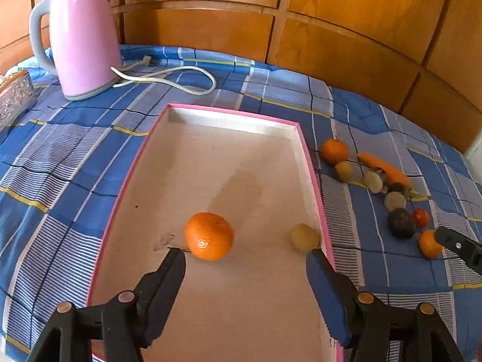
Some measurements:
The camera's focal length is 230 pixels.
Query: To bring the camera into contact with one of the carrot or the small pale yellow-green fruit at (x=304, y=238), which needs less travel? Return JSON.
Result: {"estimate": "the small pale yellow-green fruit"}
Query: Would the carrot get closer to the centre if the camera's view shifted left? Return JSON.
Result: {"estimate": "no"}
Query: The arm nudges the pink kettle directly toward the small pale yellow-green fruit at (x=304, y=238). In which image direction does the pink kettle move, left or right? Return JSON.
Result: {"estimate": "right"}
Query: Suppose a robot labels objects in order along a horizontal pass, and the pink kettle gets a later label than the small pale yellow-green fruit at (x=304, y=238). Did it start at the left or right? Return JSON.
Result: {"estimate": "right"}
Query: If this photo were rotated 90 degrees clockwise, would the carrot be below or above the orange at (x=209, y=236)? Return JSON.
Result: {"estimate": "below"}
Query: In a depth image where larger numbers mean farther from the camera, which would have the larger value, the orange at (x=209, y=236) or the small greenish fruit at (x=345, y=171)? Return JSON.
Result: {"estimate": "the small greenish fruit"}
